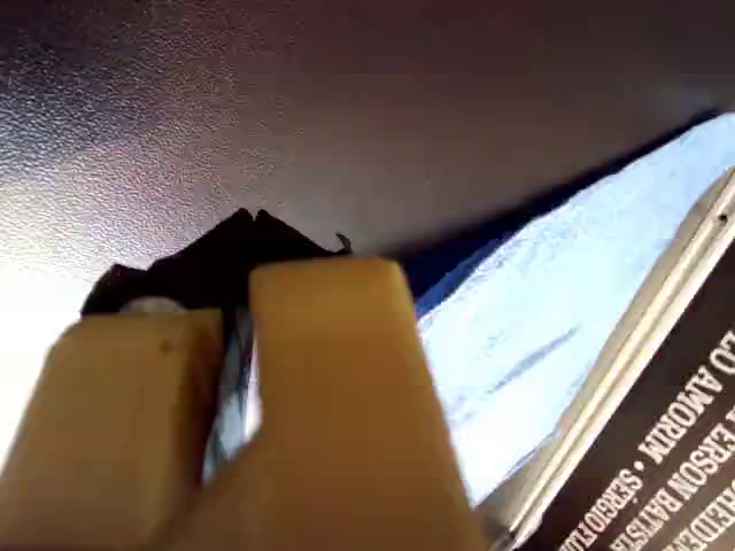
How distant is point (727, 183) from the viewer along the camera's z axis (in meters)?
0.436

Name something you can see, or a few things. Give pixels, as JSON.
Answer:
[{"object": "cloth", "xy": [551, 333]}, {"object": "pale metal rail", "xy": [620, 367]}]
